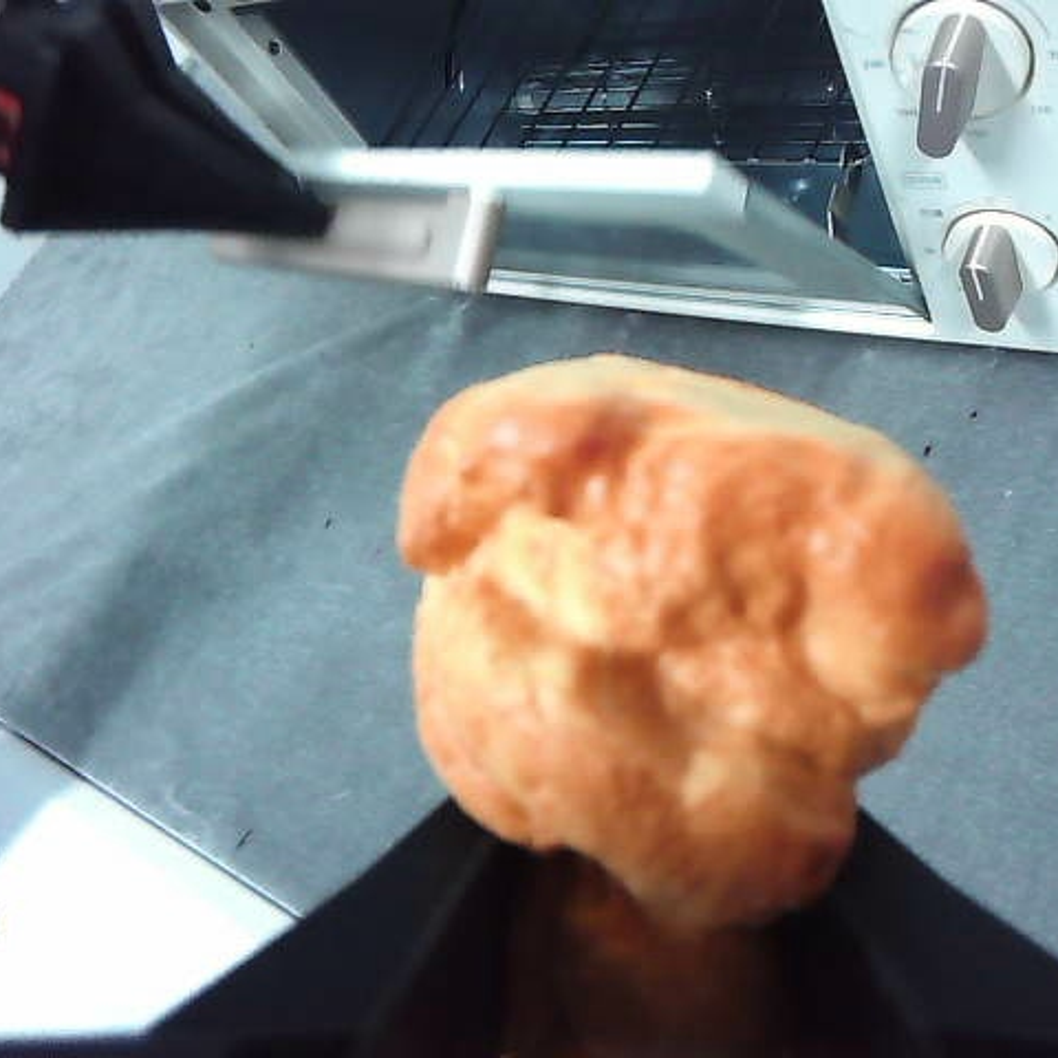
The span of the orange-tan bread at (679,629) from edge to edge is 5 centimeters.
